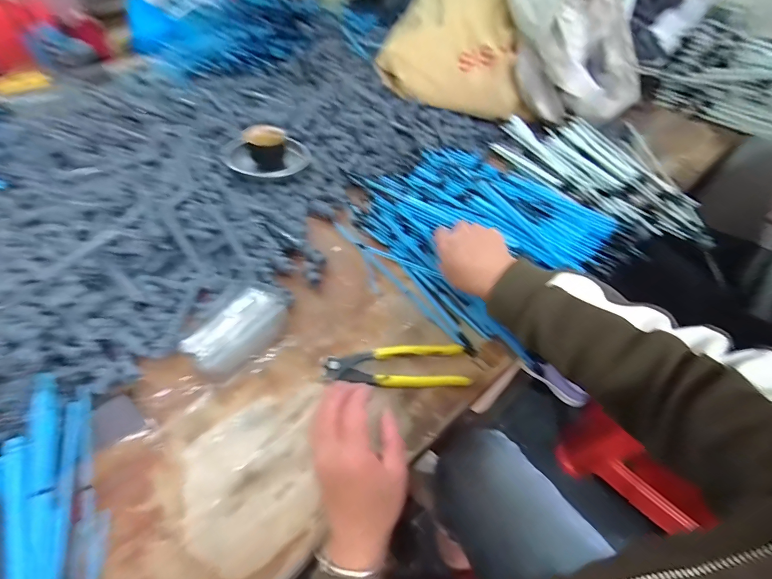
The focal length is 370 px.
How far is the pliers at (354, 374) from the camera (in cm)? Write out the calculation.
Edges: (328, 378), (464, 376)
Actual span parallel to the image plane ≈ 15.5 cm
Apparent span = √((464 - 328)² + (378 - 376)²) = 136 px
Distance from the camera = focal length × actual span / apparent span = 370 × 15.5 / 136 = 42.2 cm
